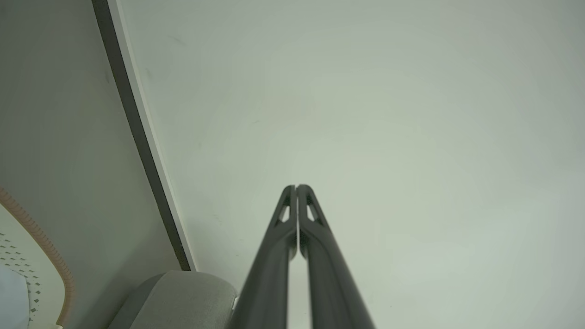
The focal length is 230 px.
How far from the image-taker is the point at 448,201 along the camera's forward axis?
739 mm

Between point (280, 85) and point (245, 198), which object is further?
point (245, 198)

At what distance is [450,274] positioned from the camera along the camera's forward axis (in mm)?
898

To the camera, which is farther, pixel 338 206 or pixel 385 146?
pixel 338 206

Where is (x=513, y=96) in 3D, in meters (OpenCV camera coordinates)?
(0.589, -0.182, 0.581)

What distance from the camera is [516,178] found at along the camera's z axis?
686 millimetres

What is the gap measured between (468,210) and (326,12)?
76.4 cm

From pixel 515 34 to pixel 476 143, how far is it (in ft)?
0.92

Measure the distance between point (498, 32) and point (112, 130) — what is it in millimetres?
1007

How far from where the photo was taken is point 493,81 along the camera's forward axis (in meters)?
0.57

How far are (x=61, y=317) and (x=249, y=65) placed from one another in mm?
608

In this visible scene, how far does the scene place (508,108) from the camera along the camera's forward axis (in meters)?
0.60

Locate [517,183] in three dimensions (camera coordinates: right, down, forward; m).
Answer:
(0.726, 0.060, 0.695)

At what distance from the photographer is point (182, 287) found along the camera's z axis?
60.8 centimetres

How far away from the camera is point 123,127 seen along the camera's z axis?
638 mm

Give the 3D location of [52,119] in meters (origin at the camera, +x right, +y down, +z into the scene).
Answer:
(-0.494, -0.094, 0.441)

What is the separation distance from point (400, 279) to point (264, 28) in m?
1.04

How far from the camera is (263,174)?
719 millimetres

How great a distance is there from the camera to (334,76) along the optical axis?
0.58 metres

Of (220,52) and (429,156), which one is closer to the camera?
(220,52)

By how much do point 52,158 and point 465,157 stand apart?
3.417 feet
